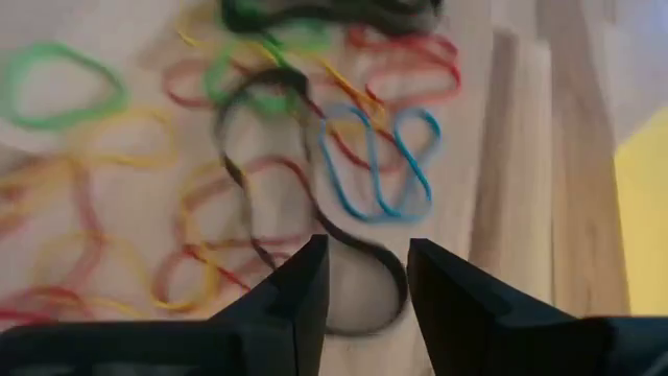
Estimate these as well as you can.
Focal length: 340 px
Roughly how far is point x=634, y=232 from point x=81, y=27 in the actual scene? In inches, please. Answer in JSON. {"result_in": 13.6}
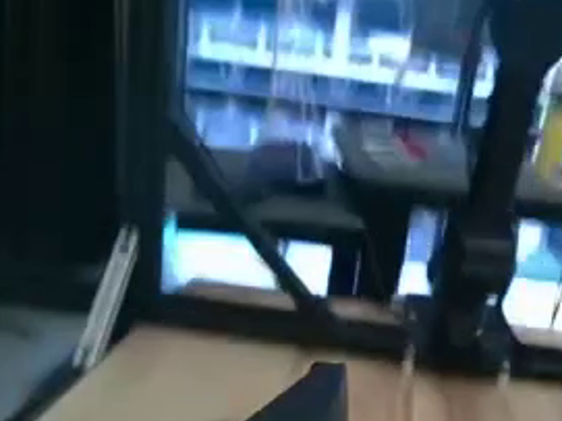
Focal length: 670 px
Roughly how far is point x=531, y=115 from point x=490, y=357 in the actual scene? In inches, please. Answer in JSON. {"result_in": 10.4}
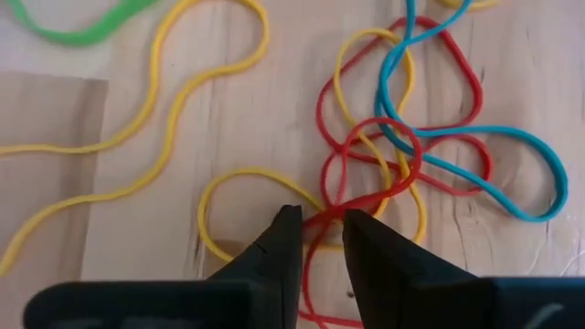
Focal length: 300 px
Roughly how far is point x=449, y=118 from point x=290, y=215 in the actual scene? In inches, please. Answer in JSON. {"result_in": 2.9}
